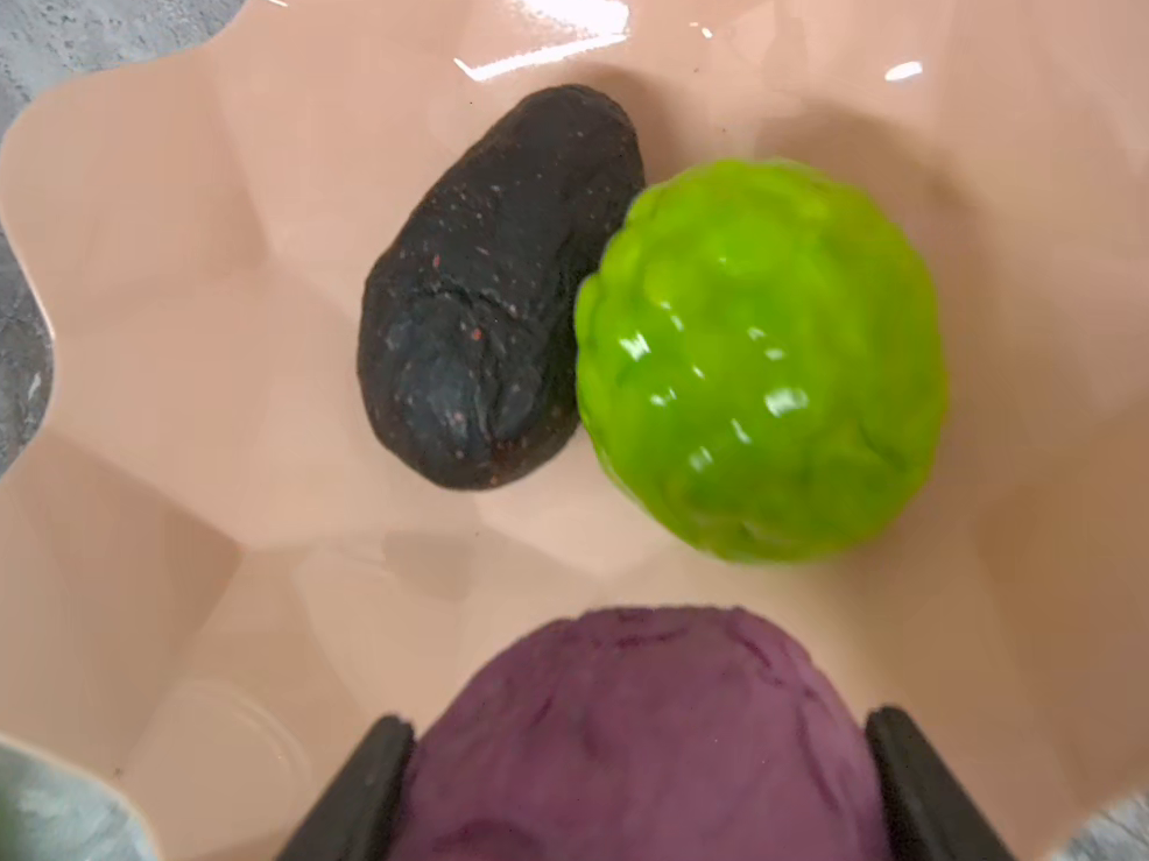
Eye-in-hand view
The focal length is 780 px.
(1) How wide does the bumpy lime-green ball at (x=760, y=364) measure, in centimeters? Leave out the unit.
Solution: 6.7
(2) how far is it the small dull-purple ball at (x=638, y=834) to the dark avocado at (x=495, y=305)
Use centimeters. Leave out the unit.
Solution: 10.8
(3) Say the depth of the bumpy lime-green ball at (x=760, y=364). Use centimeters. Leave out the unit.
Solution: 13.2
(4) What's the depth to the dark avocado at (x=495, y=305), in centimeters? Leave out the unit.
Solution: 16.2
